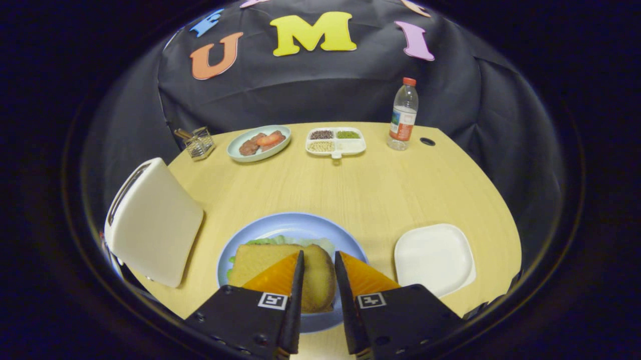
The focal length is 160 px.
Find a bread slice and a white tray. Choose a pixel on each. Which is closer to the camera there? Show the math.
Bread slice: at (317, 290), depth ≈ 10.7 cm
White tray: at (348, 146), depth ≈ 40.5 cm
Depths: 10.7 < 40.5
Answer: bread slice
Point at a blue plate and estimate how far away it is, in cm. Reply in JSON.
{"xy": [301, 225], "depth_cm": 22.7}
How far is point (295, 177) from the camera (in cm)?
34.5
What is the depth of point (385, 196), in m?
0.288
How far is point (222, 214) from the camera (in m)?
0.267
